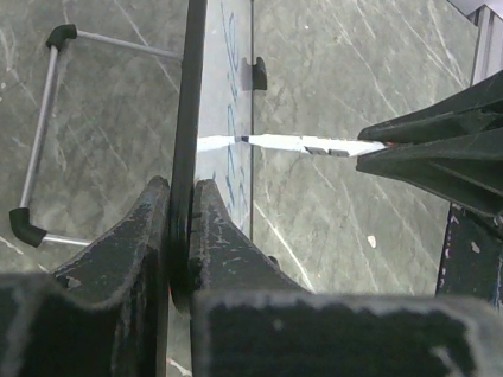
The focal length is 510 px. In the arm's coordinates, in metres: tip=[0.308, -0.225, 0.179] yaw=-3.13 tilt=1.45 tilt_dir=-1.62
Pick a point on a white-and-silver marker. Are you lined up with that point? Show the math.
White-and-silver marker: pixel (311, 145)
Where the gripper would land, going straight down: (186, 190)
Gap right in the image ≈ 0.107 m
Gap up in the image ≈ 0.081 m
Image right, in the arm's axes = (cos(yaw), sin(yaw)) = (cos(-3.13), sin(-3.13)) = (-1.000, -0.012)
Image up, in the arm's axes = (-sin(yaw), cos(yaw)) = (0.012, -1.000)
Move = gap right × image right + gap up × image up = 0.107 × (-1.000, -0.012) + 0.081 × (0.012, -1.000) = (-0.106, -0.082) m
Target = tip + move = (0.308, -0.225) + (-0.106, -0.082) = (0.202, -0.307) m
Length of the move = √((-0.106)² + (-0.082)²) = 0.134 m
Lined up (within 0.02 m)? 0.134 ≥ 0.02, so no
